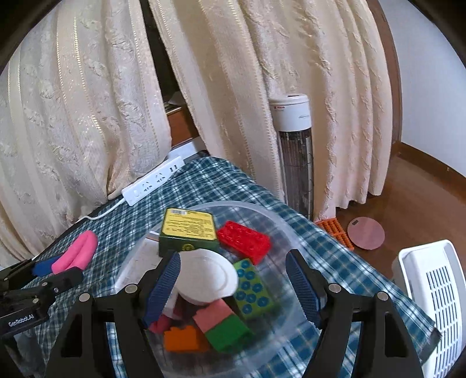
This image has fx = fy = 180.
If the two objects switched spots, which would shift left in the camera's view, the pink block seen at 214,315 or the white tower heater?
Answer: the white tower heater
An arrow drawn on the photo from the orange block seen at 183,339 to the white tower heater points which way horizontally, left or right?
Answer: right
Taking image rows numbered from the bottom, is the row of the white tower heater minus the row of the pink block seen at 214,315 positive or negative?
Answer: positive
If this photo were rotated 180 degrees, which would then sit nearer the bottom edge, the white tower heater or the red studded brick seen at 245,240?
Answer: the white tower heater
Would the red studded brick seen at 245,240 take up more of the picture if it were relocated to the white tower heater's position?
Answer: no
